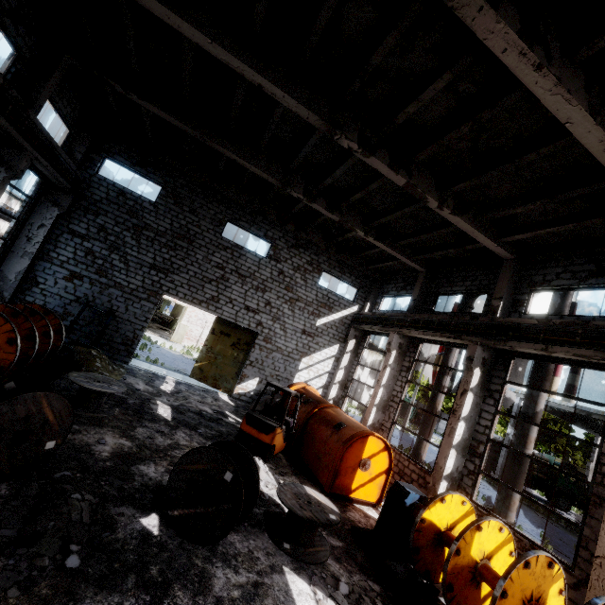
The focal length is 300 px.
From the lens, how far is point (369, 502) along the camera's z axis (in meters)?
9.89

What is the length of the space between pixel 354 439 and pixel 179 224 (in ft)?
43.7

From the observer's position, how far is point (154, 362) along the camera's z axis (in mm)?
19297

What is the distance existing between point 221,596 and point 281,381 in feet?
43.8

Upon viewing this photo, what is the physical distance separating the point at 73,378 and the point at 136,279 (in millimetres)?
7770

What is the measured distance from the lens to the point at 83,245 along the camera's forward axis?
47.3 ft

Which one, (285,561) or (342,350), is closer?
(285,561)

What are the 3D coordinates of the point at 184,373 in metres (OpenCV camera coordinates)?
(-7.77, 4.71, 19.97)

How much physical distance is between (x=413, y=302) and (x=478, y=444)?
23.7 feet

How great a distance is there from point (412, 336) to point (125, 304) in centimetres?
1421

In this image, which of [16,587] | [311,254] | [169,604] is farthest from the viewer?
[311,254]

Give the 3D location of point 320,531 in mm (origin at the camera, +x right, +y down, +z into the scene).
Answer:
(445, 5536, 7305)

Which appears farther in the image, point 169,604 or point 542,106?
point 542,106

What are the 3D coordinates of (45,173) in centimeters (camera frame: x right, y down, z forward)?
(-1017, -512, 1199)

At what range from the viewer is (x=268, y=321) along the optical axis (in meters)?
17.6

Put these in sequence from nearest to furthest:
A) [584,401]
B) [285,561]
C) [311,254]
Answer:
[285,561] < [584,401] < [311,254]

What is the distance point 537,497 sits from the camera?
27.9m

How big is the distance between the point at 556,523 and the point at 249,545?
2529 centimetres

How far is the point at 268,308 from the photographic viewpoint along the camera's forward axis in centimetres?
1766

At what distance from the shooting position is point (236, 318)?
17.0m

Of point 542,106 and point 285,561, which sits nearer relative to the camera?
point 285,561

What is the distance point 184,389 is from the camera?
575 inches

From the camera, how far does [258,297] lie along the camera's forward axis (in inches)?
687
